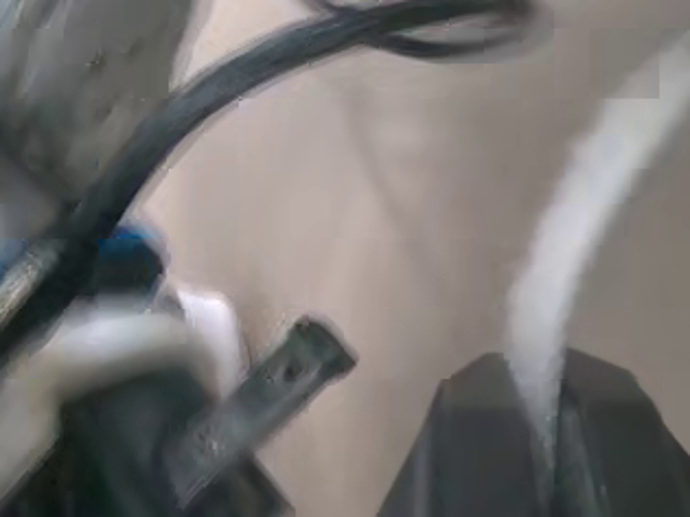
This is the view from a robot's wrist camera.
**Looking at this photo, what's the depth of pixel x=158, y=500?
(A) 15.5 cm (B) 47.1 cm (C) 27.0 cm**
A

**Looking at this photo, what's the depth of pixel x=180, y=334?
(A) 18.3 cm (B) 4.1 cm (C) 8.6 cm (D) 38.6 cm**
A

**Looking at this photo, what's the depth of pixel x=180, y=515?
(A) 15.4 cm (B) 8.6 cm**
A

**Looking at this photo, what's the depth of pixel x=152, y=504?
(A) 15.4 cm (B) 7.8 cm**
A

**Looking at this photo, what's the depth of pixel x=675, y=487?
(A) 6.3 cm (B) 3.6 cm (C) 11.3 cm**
A

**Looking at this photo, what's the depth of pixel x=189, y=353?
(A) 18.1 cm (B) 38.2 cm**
A

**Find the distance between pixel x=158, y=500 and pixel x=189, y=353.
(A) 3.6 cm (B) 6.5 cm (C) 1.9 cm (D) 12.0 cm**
A

